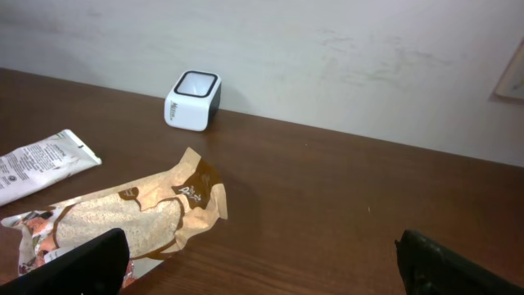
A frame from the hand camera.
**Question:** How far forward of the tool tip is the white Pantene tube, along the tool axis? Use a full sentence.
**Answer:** The along-axis distance from the fingertips to the white Pantene tube works out to 236 mm.

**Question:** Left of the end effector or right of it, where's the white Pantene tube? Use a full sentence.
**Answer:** To reach the white Pantene tube, the hand has to go left.

